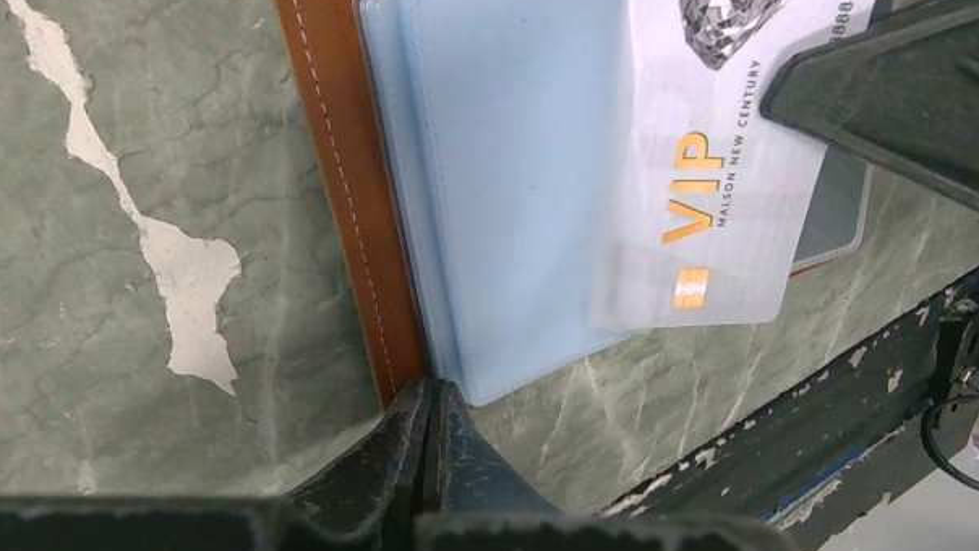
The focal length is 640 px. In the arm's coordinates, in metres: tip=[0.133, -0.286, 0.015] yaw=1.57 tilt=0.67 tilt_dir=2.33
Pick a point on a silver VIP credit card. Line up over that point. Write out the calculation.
Silver VIP credit card: at (722, 169)
Going straight down, the gripper lands at: (445, 379)
Offset right in the picture ≈ 0.063 m
Offset up in the picture ≈ 0.049 m
Picture right, in the arm's axes = (cos(yaw), sin(yaw)) = (cos(1.57), sin(1.57)) = (0.001, 1.000)
Picture up, in the arm's axes = (-sin(yaw), cos(yaw)) = (-1.000, 0.001)
Move = offset right × picture right + offset up × picture up = 0.063 × (0.001, 1.000) + 0.049 × (-1.000, 0.001) = (-0.049, 0.063) m
Target = tip + move = (0.133, -0.286) + (-0.049, 0.063) = (0.084, -0.223) m
Distance to move = √((-0.049)² + 0.063²) = 0.080 m
Lined up before moving (within 0.02 m)? 0.080 ≥ 0.02, so no
